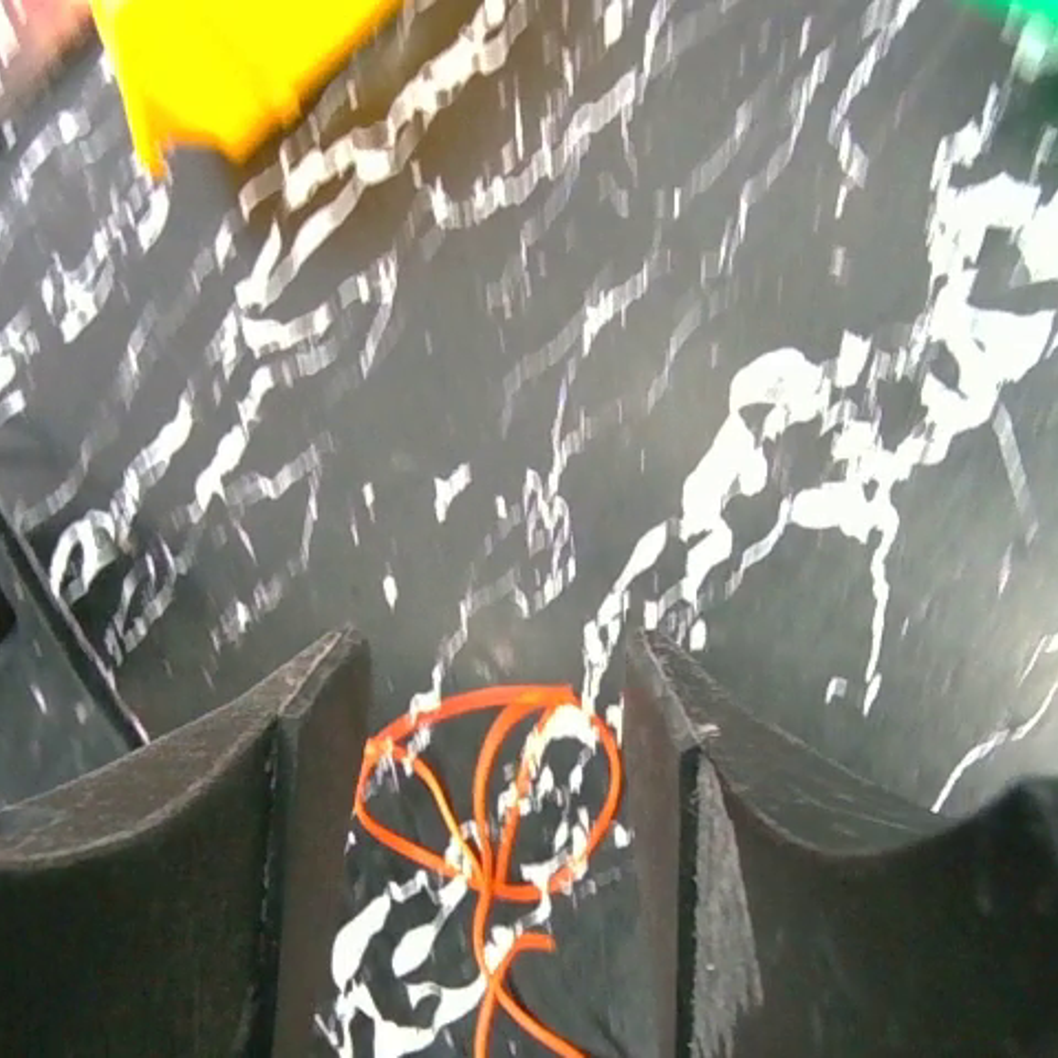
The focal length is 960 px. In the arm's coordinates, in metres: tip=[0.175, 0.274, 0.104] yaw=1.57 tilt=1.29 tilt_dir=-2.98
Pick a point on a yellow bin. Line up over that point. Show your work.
Yellow bin: pixel (223, 65)
Where the gripper would land: (705, 738)
Error right in the picture ≈ -0.150 m
Error up in the picture ≈ 0.255 m
Picture right, in the arm's axes = (cos(yaw), sin(yaw)) = (cos(1.57), sin(1.57)) = (0.001, 1.000)
Picture up, in the arm's axes = (-sin(yaw), cos(yaw)) = (-1.000, 0.001)
Move = error right · picture right + error up · picture up = -0.150 · (0.001, 1.000) + 0.255 · (-1.000, 0.001) = (-0.255, -0.150) m
New position = tip + move = (0.175, 0.274) + (-0.255, -0.150) = (-0.080, 0.124) m
Length of the move = √((-0.255)² + (-0.150)²) = 0.296 m
Lined up before the move (within 0.02 m)? 0.296 ≥ 0.02, so no
